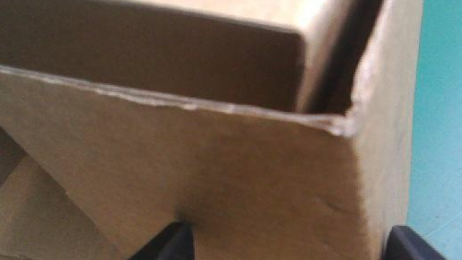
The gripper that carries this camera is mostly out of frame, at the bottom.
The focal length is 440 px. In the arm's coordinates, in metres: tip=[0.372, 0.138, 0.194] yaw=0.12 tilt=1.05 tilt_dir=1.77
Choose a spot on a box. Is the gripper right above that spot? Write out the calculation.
Box: pixel (283, 168)
Where the gripper would land: (289, 255)
Offset right in the image ~ 0.004 m
Offset up in the image ~ -0.005 m, ignoring height (the point only appears above the landing spot because of the viewpoint)
Image right, in the arm's axes = (cos(yaw), sin(yaw)) = (cos(0.12), sin(0.12)) = (0.993, 0.120)
Image up, in the arm's axes = (-sin(yaw), cos(yaw)) = (-0.120, 0.993)
Move = offset right * image right + offset up * image up = 0.004 * (0.993, 0.120) + (-0.005) * (-0.120, 0.993) = (0.005, -0.004) m
New position = tip + move = (0.372, 0.138) + (0.005, -0.004) = (0.377, 0.134) m
Length of the move = sqrt(0.005**2 + (-0.004)**2) = 0.006 m
Lined up (within 0.02 m)? 0.006 < 0.02, so yes
